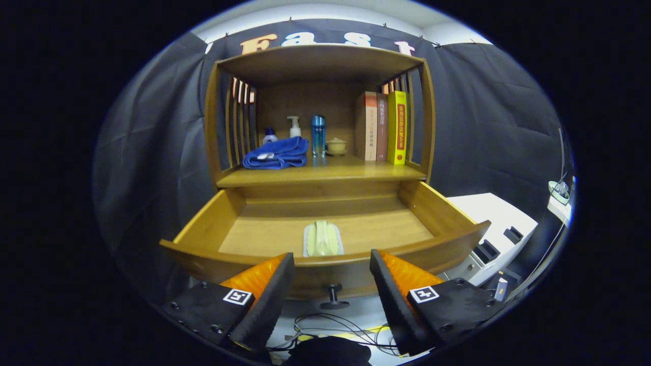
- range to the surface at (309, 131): 66.9 cm.
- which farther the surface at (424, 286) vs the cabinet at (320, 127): The cabinet at (320, 127).
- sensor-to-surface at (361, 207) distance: 49.3 cm.
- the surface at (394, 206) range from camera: 49.0 cm.
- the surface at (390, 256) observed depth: 12.5 cm.
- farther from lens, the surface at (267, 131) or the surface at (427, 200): The surface at (267, 131).
